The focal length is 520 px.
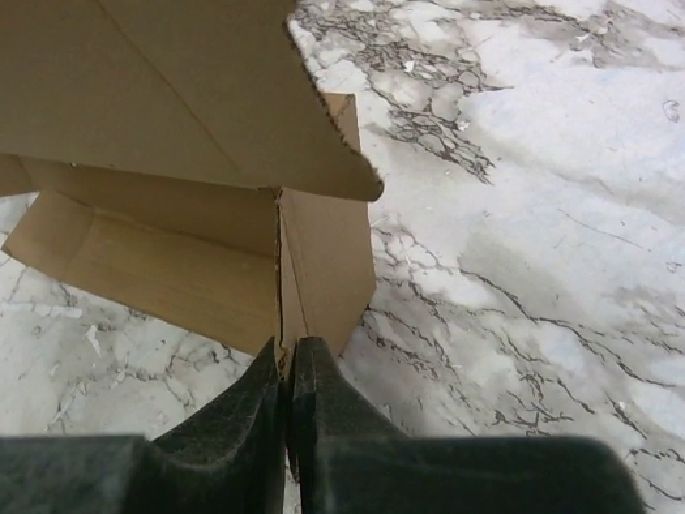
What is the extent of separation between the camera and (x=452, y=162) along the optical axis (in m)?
0.250

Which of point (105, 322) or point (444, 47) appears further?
point (444, 47)

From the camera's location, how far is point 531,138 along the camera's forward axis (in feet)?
0.801

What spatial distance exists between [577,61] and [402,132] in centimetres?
9.0

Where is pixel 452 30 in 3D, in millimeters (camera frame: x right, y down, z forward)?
(61, -126, 294)

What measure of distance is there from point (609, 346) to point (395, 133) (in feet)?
0.467

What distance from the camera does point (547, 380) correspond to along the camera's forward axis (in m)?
0.190

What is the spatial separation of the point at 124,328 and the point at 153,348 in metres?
0.024

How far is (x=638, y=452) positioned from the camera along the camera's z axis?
0.171m

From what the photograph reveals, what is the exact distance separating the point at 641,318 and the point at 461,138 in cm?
11.5

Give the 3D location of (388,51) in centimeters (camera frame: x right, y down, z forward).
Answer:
(2.6, -11.7, 30.0)

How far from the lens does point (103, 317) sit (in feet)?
0.858

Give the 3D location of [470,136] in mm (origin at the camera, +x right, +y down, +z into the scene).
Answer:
(62, -58, 255)

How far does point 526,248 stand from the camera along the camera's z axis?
0.218 m

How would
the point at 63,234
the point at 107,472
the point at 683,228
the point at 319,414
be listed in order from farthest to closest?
the point at 63,234
the point at 683,228
the point at 319,414
the point at 107,472

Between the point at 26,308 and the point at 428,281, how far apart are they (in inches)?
8.84

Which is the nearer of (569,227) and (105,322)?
(569,227)

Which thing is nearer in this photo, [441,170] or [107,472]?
[107,472]

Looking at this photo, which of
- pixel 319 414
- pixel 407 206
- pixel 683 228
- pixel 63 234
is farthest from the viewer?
pixel 63 234

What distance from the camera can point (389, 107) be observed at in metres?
0.278

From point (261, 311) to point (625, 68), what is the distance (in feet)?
0.671

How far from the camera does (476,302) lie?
0.695ft

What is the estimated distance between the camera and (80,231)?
279 mm
